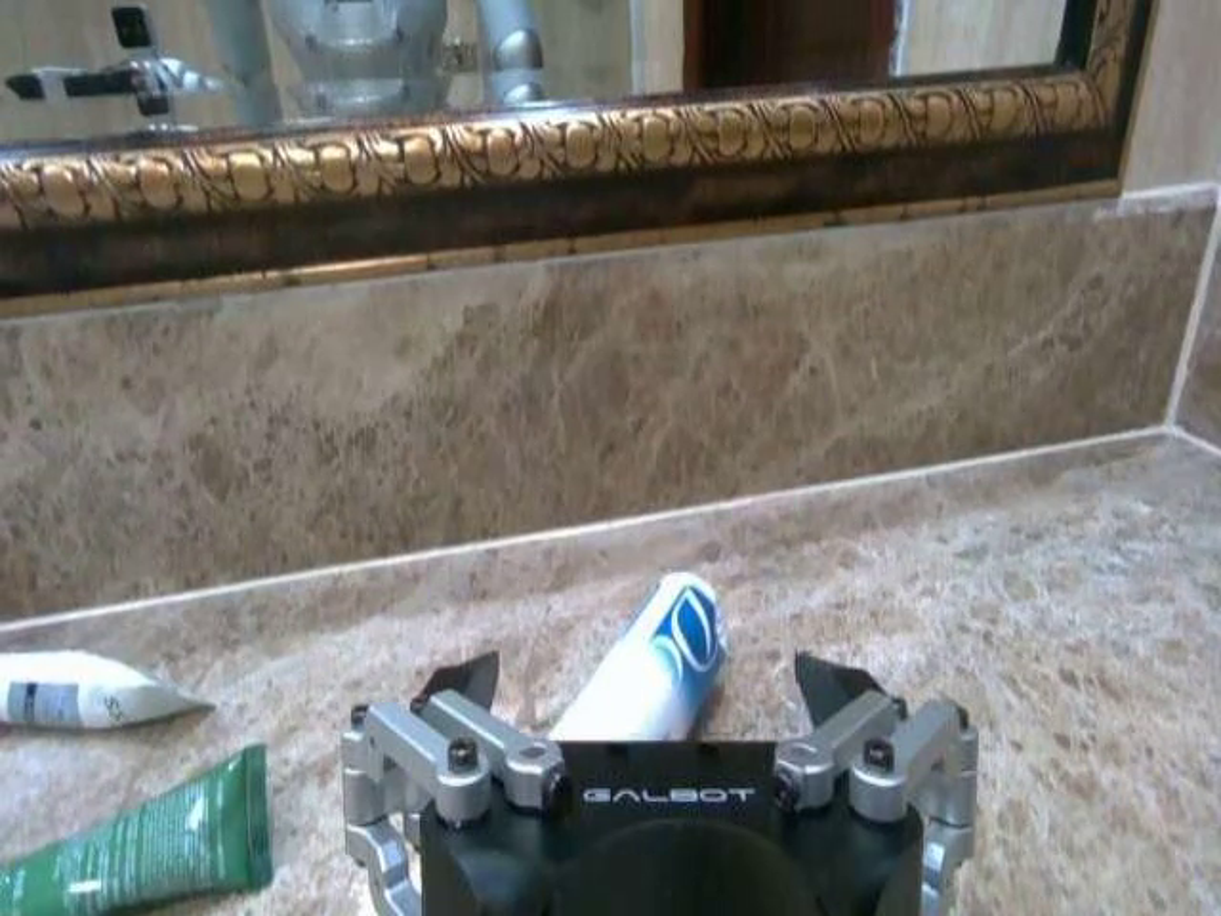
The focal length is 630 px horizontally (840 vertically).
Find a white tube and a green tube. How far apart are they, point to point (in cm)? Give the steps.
White tube: pixel (649, 661), depth ≈ 22.8 cm
Green tube: pixel (144, 840), depth ≈ 20.5 cm
Difference in the image plane ≈ 17.3 cm
Depth difference = 22.8 − 20.5 = 2.3 cm
Total distance = √(difference in the image plane² + depth difference²) = √(17.3² + 2.3²) = 17.5 cm
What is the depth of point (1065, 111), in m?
0.352
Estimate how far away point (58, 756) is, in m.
0.266
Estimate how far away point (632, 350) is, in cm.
35.5
